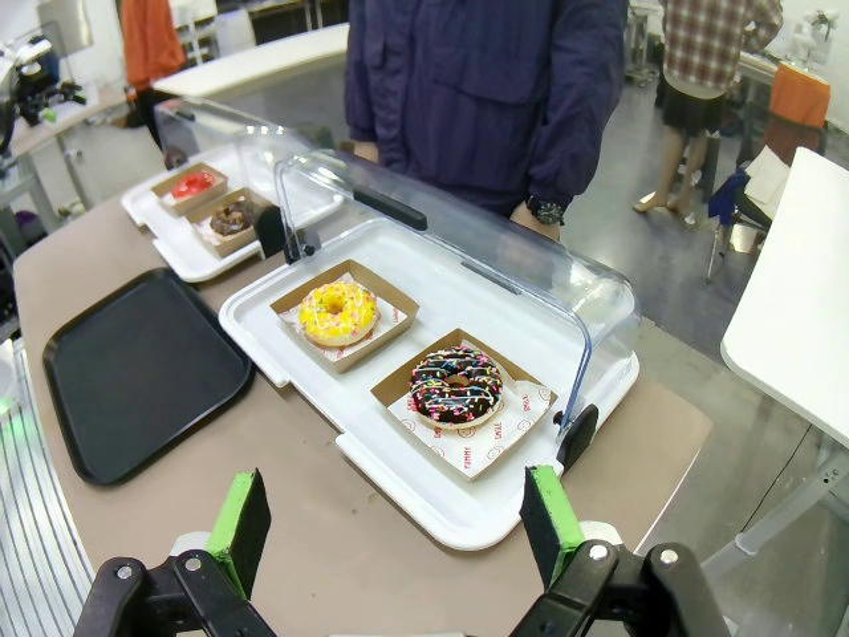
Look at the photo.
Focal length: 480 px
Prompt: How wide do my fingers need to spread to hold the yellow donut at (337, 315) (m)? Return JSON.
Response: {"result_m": 0.092}

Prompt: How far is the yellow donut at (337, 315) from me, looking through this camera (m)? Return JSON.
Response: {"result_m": 0.560}

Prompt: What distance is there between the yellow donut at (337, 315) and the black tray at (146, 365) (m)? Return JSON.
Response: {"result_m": 0.272}

